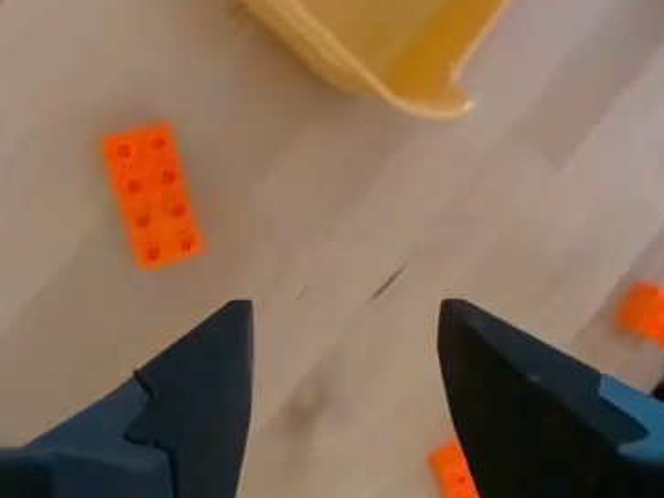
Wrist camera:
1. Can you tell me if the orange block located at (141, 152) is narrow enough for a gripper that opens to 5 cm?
Yes.
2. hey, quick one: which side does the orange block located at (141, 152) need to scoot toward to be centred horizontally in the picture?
right
